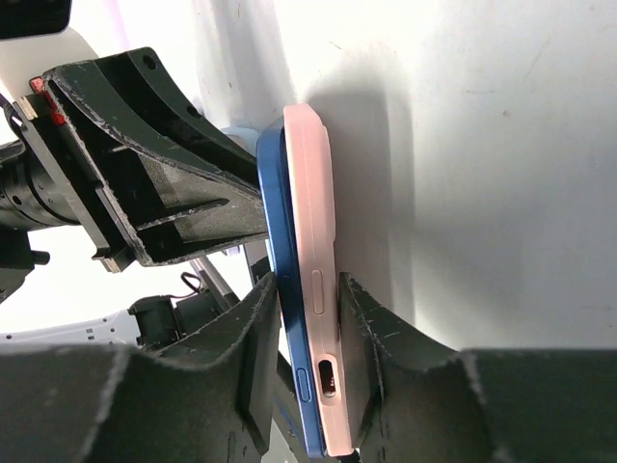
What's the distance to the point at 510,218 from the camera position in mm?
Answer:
98 millimeters.
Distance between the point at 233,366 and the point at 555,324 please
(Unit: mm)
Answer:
82 millimeters.
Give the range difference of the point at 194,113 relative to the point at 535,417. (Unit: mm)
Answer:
175 millimeters.
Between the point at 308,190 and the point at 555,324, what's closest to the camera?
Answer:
The point at 555,324.
